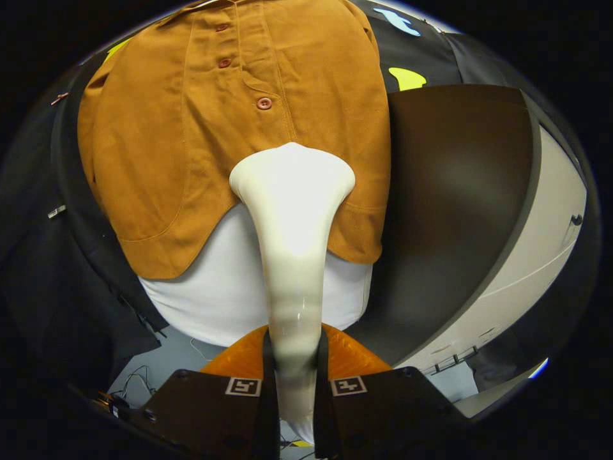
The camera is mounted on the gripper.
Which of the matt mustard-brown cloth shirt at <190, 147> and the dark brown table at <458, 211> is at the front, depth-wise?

the dark brown table

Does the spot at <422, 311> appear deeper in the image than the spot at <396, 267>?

no

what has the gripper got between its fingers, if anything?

it's holding a glossy, cream-white object with a long narrow stem that flares out at the far end.

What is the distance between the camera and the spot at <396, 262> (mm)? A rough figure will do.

227 millimeters

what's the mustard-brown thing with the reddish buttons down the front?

a button-up shirt

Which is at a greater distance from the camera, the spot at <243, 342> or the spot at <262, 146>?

the spot at <262, 146>

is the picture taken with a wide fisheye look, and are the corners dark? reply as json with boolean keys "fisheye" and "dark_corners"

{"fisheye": true, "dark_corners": true}

